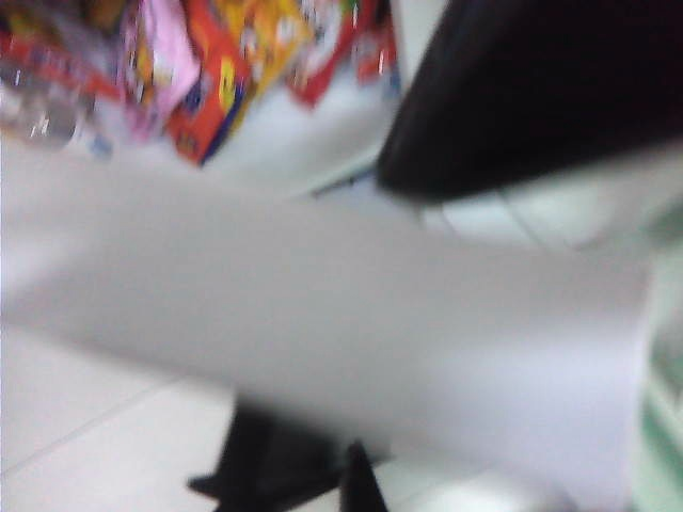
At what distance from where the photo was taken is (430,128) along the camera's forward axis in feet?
0.21

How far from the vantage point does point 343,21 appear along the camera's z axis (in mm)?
457

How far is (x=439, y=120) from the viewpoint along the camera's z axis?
0.205 ft
